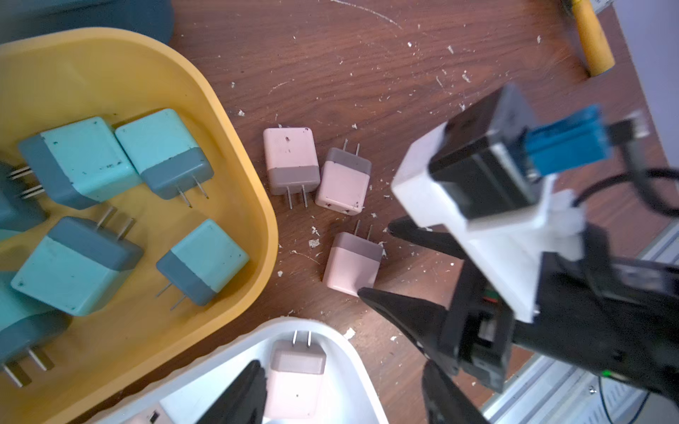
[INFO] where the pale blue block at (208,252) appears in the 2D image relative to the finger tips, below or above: above
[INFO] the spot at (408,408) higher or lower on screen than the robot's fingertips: lower
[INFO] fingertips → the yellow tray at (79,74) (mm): 202
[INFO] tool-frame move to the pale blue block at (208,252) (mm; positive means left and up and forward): [+89, +2, +76]
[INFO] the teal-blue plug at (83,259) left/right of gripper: left
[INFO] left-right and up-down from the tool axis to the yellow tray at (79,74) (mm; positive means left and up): [+146, +101]
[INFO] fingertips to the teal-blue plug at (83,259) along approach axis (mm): 58
